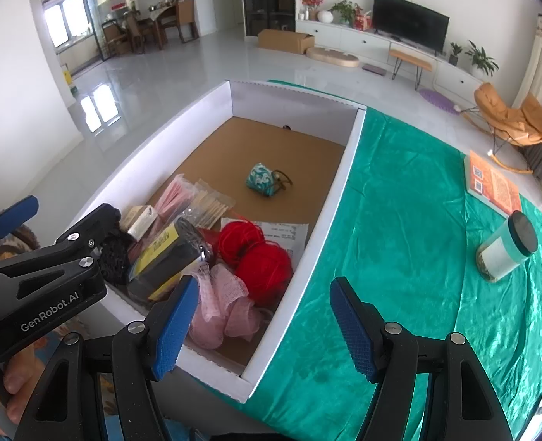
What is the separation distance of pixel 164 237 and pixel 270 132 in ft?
1.101

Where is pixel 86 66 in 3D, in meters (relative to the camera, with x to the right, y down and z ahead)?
(-3.633, -3.057, 2.922)

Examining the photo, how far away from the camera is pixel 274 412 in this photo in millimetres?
217

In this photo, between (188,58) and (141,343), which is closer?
(141,343)

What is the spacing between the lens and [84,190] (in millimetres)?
1191

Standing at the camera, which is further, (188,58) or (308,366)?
(188,58)

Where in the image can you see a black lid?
(524, 233)

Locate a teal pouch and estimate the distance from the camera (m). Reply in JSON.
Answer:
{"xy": [263, 180], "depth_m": 0.372}

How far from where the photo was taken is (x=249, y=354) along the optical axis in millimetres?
255

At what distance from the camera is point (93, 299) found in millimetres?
83

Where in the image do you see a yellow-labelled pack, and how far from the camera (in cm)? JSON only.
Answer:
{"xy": [164, 251], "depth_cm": 25.0}

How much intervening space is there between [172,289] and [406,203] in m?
0.404

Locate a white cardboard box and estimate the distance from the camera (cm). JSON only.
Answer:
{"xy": [337, 189], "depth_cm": 27.7}

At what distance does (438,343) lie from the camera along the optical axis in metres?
0.068

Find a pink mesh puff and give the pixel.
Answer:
[223,305]

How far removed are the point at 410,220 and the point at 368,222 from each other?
3.29 inches

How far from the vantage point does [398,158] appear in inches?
17.96

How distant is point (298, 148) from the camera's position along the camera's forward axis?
0.458 metres

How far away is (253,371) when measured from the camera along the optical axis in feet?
0.555

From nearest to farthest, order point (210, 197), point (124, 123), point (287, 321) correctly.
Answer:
point (287, 321) → point (210, 197) → point (124, 123)

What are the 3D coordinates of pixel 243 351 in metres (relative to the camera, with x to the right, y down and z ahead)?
(-0.031, 0.159, 0.257)

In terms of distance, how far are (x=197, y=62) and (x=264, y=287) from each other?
292.0cm

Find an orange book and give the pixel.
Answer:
(492, 183)
